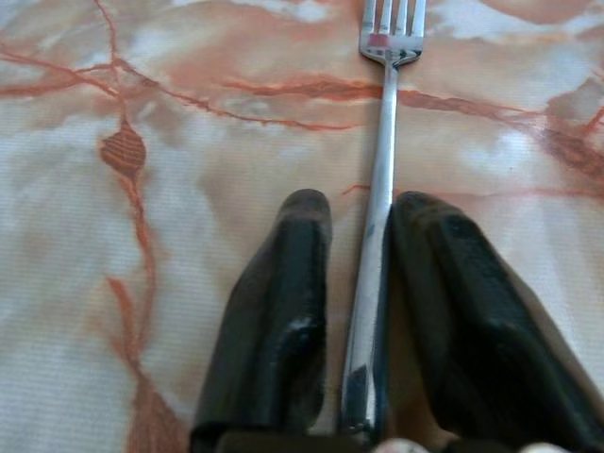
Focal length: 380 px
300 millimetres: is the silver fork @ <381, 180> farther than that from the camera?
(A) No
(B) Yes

(A) No

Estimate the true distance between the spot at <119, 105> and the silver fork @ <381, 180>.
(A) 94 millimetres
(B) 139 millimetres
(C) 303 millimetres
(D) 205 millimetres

(A) 94 millimetres

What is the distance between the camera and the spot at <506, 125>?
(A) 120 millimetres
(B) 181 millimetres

(A) 120 millimetres

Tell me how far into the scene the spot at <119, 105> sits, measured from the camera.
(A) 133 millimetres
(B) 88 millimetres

(A) 133 millimetres

